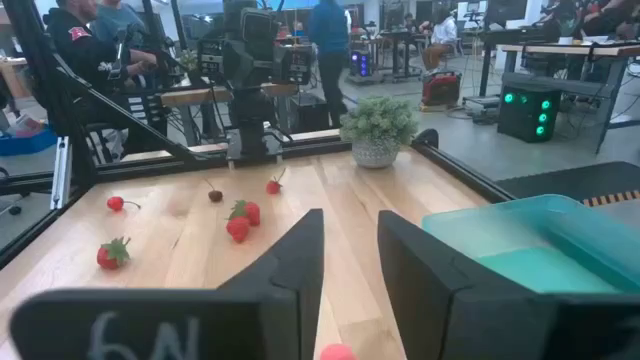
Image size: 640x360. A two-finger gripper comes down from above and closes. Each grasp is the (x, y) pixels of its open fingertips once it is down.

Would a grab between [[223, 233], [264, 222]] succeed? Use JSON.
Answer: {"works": true}

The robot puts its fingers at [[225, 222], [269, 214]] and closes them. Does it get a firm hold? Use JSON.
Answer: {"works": true}

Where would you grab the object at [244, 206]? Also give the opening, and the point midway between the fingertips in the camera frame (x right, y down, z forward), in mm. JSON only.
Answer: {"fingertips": [[225, 238], [265, 215]], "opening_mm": 75, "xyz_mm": [-108, 71, 482]}

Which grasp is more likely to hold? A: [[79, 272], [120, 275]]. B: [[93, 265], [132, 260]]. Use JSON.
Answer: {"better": "B", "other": "misses"}

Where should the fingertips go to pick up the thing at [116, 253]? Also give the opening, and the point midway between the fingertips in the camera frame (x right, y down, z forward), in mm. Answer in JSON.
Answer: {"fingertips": [[97, 272], [134, 251]], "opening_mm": 49, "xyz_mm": [-265, 109, 423]}

